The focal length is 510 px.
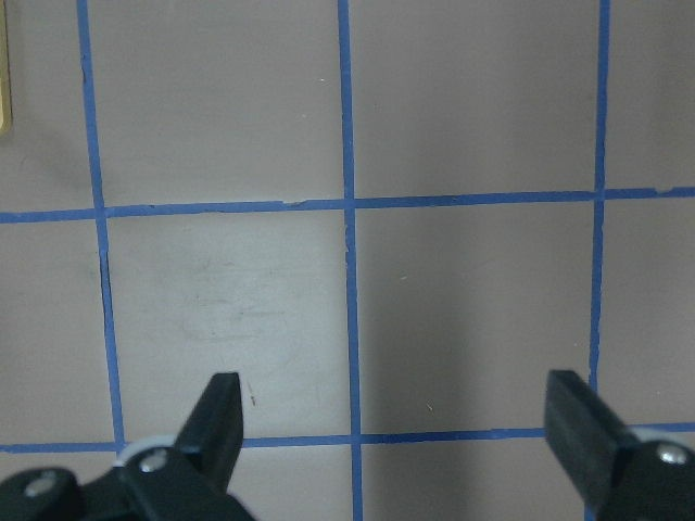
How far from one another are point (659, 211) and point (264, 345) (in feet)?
1.321

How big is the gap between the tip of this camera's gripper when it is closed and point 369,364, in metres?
0.349

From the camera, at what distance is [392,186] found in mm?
481

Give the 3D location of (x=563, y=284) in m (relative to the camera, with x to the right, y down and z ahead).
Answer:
(0.200, 0.025, 0.493)

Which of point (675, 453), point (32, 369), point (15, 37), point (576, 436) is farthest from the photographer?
point (32, 369)

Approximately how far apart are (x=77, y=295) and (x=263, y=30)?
0.308m

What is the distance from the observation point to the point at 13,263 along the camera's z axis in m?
0.488

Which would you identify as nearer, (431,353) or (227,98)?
(227,98)

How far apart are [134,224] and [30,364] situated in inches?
6.96

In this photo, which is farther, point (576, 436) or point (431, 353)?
point (431, 353)

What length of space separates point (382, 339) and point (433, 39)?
28.5 cm

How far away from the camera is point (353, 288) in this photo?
1.617 ft

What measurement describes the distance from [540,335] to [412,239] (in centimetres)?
15.9

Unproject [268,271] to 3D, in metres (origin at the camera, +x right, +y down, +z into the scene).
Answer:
(-0.085, 0.013, 0.491)

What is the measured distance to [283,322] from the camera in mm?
497

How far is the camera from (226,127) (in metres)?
0.474

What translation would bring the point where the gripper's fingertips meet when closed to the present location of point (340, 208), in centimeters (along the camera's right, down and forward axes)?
(-2.7, -8.6, 32.4)

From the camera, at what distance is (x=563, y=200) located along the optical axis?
1.584 feet

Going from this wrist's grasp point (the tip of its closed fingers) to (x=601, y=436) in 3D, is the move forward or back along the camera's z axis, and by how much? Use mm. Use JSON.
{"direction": "back", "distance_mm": 49}

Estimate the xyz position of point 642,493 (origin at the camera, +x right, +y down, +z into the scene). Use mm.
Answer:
(48, 40, 85)

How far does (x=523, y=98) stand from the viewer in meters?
0.471

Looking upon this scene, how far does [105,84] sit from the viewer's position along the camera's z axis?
18.43 inches

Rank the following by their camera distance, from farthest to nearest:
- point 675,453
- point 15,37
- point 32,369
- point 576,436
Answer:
point 32,369 > point 15,37 > point 576,436 > point 675,453

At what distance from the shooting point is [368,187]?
1.577ft

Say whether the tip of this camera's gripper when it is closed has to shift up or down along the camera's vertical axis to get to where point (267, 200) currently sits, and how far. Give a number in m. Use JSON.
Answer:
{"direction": "up", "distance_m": 0.094}

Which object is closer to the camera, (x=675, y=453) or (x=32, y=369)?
(x=675, y=453)

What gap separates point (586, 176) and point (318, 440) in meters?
0.367
